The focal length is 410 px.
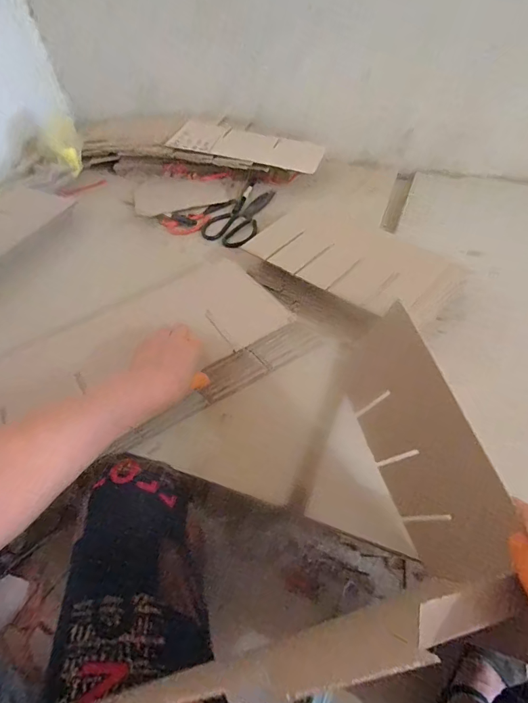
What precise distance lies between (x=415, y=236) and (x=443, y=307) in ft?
0.69

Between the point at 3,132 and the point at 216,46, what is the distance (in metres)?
0.55

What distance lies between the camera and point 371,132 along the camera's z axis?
2.868ft

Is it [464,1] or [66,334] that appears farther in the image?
[464,1]

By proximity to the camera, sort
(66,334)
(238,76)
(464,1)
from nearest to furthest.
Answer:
1. (66,334)
2. (464,1)
3. (238,76)

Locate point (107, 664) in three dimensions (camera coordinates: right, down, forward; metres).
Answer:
(-0.129, 0.259, 0.337)

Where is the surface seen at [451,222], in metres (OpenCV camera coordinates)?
(0.361, -0.249, 0.783)

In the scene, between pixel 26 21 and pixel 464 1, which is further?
pixel 26 21

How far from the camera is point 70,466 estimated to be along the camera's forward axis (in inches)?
13.04

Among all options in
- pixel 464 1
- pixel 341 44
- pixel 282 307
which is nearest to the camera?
pixel 282 307

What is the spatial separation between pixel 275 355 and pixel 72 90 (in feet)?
3.12

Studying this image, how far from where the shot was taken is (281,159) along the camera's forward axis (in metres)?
0.85

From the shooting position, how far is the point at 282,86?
0.87 meters

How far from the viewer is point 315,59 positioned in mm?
819

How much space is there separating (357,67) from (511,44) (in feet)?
0.88

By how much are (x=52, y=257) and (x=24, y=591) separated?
0.61m

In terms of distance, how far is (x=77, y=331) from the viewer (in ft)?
1.82

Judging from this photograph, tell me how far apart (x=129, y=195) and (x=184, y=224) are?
0.556ft

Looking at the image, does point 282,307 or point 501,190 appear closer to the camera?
point 282,307

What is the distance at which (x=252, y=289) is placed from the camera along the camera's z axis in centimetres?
63.2

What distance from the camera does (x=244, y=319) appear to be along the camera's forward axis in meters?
0.60

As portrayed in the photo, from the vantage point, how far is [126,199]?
2.801ft

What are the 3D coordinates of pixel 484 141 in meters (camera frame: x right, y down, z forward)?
(0.448, -0.427, 0.828)
